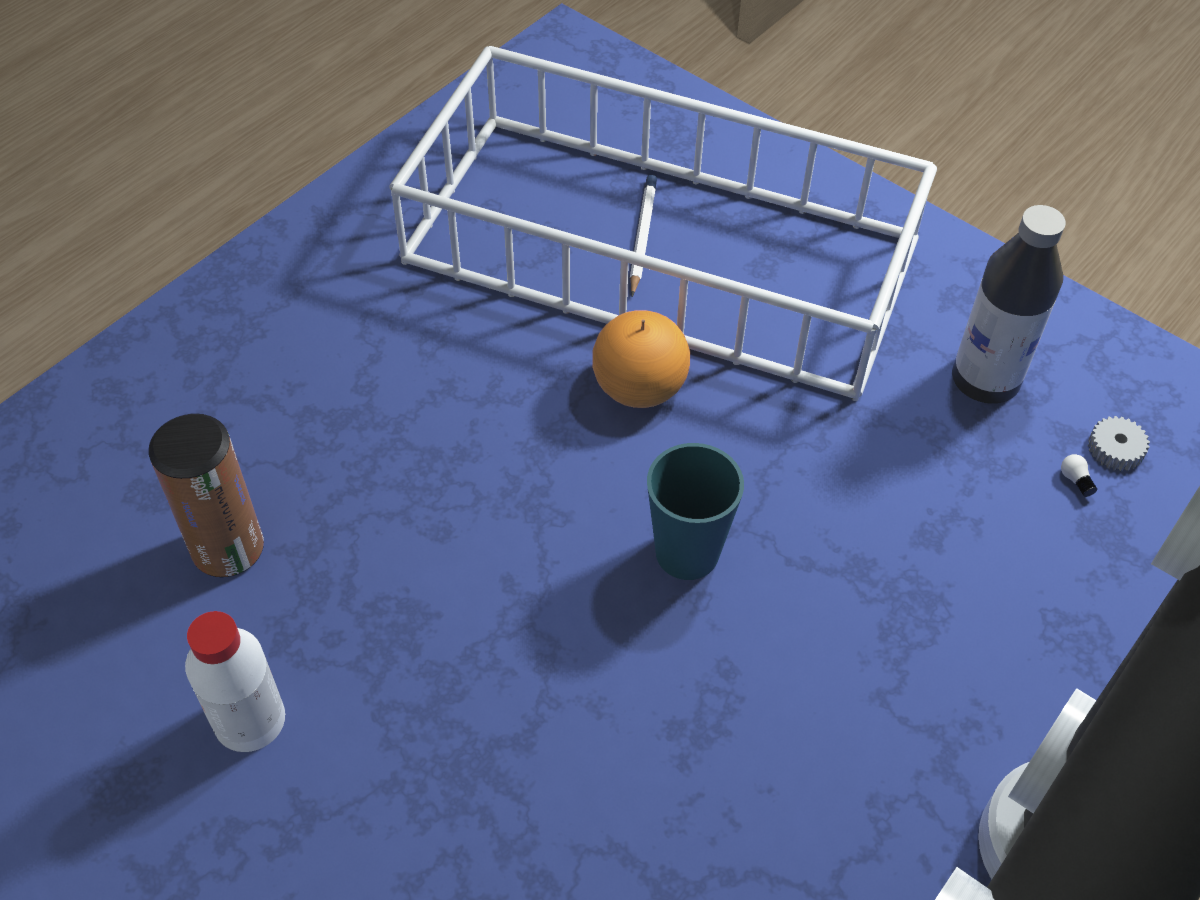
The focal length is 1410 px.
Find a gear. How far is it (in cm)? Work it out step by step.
Location: (1118, 443)
Edge pixels: (1092, 430), (1144, 456)
Size in pixels = √((1144 - 1092)² + (456 - 430)²) = 58 px
True size ≈ 4.3 cm
Distance from the camera = focal length × true size / size in pixels = 1410 × 4.3 / 58 = 104.5 cm
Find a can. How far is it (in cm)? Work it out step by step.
Location: (207, 494)
Edge pixels: (171, 510), (243, 481)
Size in pixels = √((243 - 171)² + (510 - 481)²) = 78 px
True size ≈ 5.1 cm
Distance from the camera = focal length × true size / size in pixels = 1410 × 5.1 / 78 = 92.2 cm
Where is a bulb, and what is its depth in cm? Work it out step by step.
Location: (1078, 474)
Edge pixels: (1065, 458), (1096, 490)
Size in pixels = √((1096 - 1065)² + (490 - 458)²) = 45 px
True size ≈ 3.3 cm
Distance from the camera = focal length × true size / size in pixels = 1410 × 3.3 / 45 = 103.4 cm
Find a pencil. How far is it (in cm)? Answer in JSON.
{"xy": [643, 229], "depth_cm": 123.1}
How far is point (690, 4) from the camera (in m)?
2.80
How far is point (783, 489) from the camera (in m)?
1.08
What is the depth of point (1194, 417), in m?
1.13
